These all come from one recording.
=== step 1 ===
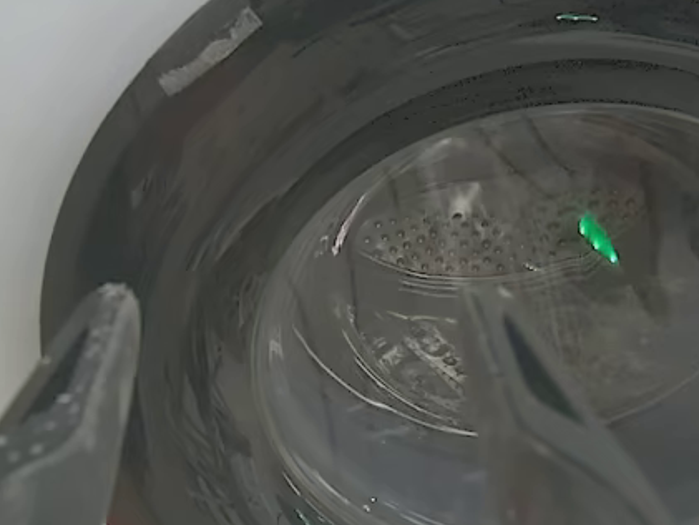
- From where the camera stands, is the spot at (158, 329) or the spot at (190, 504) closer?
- the spot at (158, 329)
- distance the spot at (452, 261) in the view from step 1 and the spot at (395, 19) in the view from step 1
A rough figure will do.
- 172 mm
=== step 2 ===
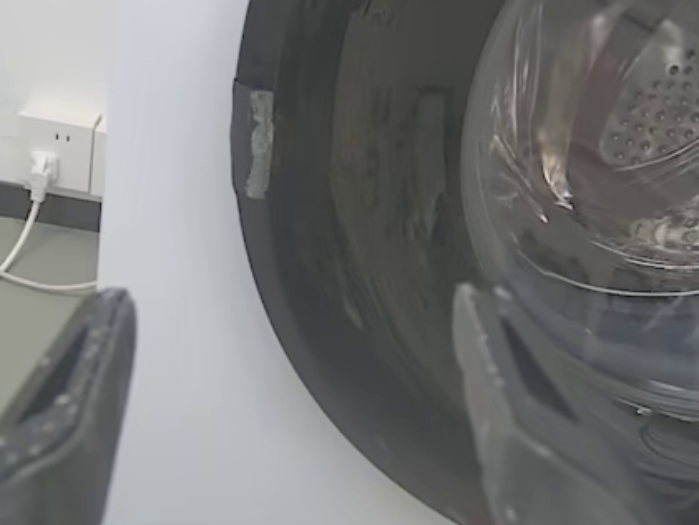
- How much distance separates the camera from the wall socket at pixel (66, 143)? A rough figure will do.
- 1015 mm
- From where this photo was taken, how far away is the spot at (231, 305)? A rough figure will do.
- 410 mm
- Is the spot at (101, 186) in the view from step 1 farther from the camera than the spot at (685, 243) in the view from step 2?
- nope
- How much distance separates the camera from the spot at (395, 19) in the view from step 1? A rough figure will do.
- 300 mm
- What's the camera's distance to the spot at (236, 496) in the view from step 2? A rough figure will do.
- 489 mm
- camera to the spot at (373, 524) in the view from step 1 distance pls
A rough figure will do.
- 485 mm
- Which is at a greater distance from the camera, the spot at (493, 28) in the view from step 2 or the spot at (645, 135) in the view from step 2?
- the spot at (645, 135) in the view from step 2
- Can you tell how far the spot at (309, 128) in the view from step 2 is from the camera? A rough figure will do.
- 330 mm
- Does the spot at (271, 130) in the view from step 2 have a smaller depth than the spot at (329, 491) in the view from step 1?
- yep
